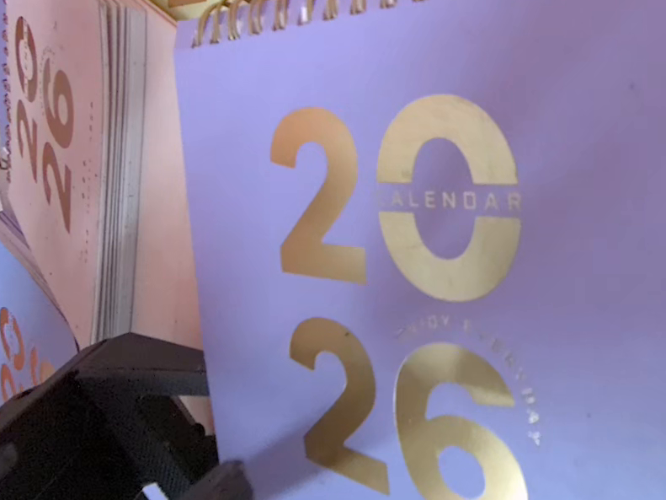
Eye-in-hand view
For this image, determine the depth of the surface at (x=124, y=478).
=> 0.200 metres
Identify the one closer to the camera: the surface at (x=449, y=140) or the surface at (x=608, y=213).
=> The surface at (x=608, y=213)
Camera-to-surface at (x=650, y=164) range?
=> 0.070 metres
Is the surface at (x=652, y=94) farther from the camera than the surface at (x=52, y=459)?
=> No
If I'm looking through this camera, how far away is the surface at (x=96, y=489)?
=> 0.192 metres
